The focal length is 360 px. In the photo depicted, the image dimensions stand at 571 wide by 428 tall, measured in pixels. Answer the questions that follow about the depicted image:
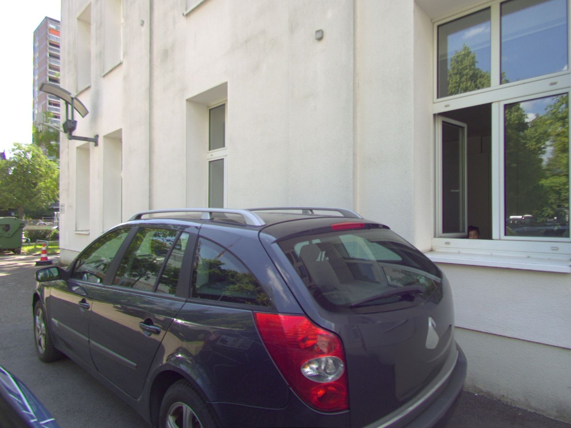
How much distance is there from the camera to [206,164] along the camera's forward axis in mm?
6153

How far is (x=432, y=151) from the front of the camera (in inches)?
130

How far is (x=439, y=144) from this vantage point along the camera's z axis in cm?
341

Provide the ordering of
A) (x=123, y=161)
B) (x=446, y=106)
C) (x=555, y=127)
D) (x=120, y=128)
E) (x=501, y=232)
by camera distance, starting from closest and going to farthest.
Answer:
(x=501, y=232) → (x=446, y=106) → (x=555, y=127) → (x=120, y=128) → (x=123, y=161)

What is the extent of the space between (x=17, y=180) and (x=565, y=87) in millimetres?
64094

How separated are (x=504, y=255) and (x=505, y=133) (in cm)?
102

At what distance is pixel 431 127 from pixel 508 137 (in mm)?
642

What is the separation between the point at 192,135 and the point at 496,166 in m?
4.59

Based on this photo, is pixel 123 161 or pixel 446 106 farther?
pixel 123 161

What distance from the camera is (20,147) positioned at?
5316 cm

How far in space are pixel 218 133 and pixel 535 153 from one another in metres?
5.84

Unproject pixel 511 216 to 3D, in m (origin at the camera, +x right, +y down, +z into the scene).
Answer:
(1.93, 0.02, 2.97)

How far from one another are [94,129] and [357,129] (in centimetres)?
787

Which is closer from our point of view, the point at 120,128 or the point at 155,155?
the point at 155,155

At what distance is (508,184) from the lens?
2.98 metres

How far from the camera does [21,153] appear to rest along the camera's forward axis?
176 ft

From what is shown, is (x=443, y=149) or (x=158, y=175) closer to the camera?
(x=443, y=149)

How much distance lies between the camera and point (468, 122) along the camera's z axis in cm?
378

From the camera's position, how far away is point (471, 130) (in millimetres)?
3702

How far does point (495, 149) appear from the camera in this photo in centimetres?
296

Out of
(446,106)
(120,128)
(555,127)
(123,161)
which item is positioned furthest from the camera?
(123,161)

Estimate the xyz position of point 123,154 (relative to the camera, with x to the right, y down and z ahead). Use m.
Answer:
(-3.93, -1.39, 8.82)

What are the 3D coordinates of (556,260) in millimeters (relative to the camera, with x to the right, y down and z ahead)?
(2125, 356, 2707)
